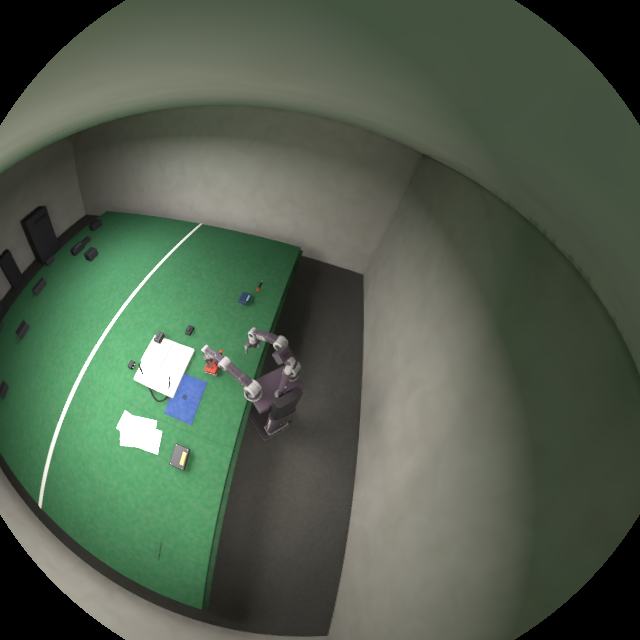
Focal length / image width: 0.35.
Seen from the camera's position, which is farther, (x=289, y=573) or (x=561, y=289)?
(x=289, y=573)

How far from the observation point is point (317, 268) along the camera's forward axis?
4.82m

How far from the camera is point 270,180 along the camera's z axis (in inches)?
145.75

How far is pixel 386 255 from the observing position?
3843mm

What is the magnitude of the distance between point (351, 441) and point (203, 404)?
195.1 cm

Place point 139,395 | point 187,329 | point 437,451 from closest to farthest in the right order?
point 437,451
point 139,395
point 187,329

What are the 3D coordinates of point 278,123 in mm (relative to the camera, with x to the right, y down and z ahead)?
(-721, -3412, 2826)

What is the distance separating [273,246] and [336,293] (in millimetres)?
1551

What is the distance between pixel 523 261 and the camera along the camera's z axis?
39.25 inches

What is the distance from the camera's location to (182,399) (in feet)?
6.03

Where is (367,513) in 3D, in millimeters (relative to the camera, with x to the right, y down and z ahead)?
(515, 2098, 1776)

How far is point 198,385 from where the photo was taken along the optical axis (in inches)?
78.00

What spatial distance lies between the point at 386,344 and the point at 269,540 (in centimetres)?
292.5

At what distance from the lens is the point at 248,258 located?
3361mm

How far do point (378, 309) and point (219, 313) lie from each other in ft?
7.88

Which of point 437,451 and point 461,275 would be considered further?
point 461,275

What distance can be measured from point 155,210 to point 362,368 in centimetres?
611.9

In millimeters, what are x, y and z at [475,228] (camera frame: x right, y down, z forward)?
(1365, -803, 1540)

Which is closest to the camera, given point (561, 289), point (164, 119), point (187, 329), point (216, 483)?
point (561, 289)

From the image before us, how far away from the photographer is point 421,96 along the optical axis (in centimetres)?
12.8

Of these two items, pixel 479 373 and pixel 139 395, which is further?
pixel 139 395

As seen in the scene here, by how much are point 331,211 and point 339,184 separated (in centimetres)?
59.2

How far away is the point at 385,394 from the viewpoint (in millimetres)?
2499
